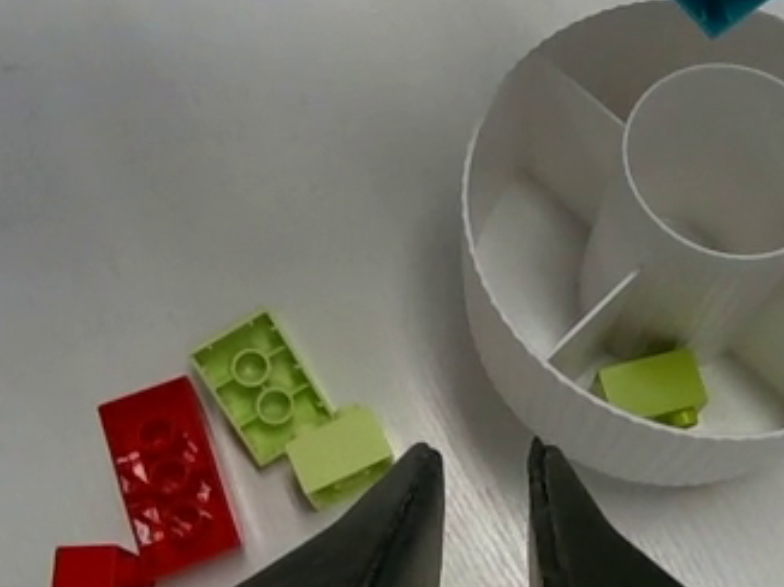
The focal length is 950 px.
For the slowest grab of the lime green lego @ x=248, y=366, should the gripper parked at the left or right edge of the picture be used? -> right
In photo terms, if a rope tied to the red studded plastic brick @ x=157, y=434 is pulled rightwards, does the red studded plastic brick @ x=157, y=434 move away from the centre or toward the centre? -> toward the centre
